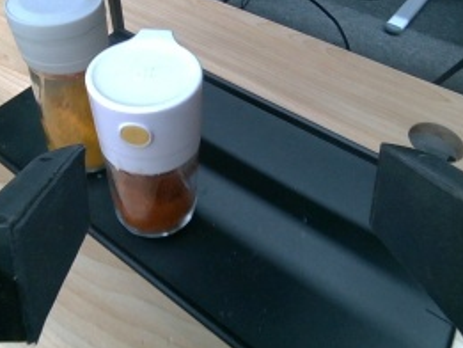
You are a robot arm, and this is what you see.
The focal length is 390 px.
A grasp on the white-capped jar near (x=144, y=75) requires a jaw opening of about 2 in.
